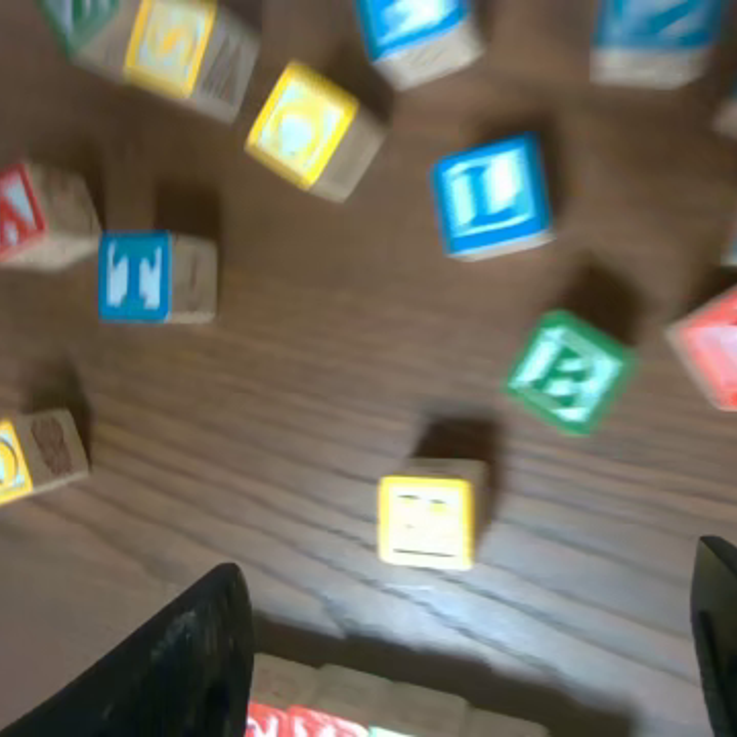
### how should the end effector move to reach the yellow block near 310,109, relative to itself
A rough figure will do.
left by 5 centimetres / up by 6 centimetres / forward by 16 centimetres

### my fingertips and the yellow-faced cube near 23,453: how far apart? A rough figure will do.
~23 centimetres

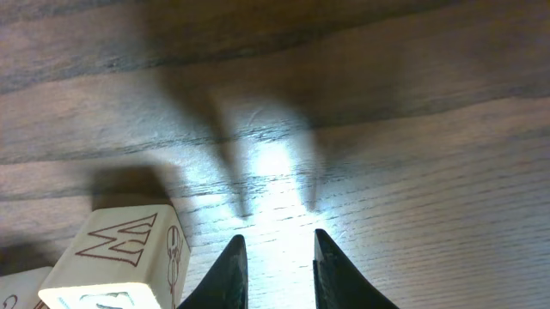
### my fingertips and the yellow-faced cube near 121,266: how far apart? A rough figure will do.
~5 centimetres

